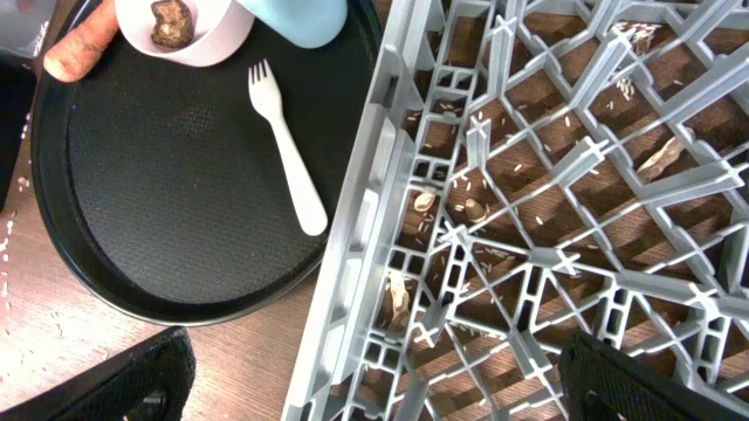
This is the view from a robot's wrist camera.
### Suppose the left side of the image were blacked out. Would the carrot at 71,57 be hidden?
Yes

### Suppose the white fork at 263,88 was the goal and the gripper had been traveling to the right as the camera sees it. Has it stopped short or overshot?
Overshot

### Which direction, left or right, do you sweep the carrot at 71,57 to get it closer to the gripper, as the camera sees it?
Right

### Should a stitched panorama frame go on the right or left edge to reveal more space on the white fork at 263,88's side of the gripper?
Left

